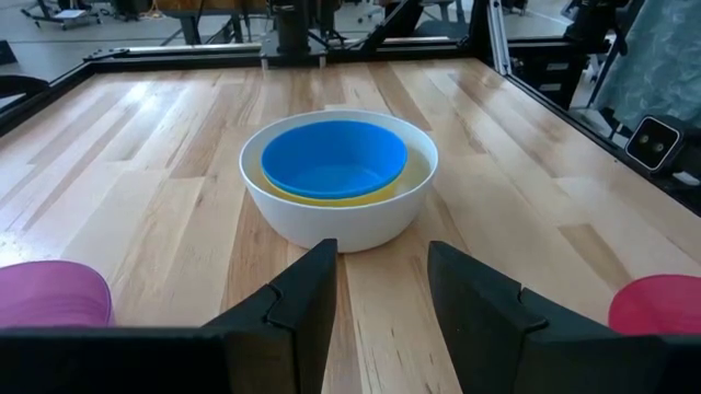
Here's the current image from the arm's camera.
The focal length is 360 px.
<question>From where this photo was taken, how far away is the spot at pixel <433, 311>? Round it.</question>
<answer>About 9 in.</answer>
<question>From this vantage point, how far off is the spot at pixel <518, 149>? Round it.</question>
<answer>About 16 in.</answer>
<question>Camera-to-spot at pixel <163, 95> range? Round it.</question>
<answer>About 23 in.</answer>
<question>What distance separates the spot at pixel <493, 331> from the spot at pixel <547, 227>? Round it.</question>
<answer>About 11 in.</answer>
<question>I'd like the distance from the camera to the spot at pixel <493, 331>. Round it.</question>
<answer>About 3 in.</answer>
<question>Is the spot at pixel <260, 107> less than 40 in away from where the picture was taken? Yes or no?</question>
<answer>Yes.</answer>
<question>Would you say the spot at pixel <556, 115> lies more than 9 in from where the camera is? Yes or no?</question>
<answer>Yes.</answer>
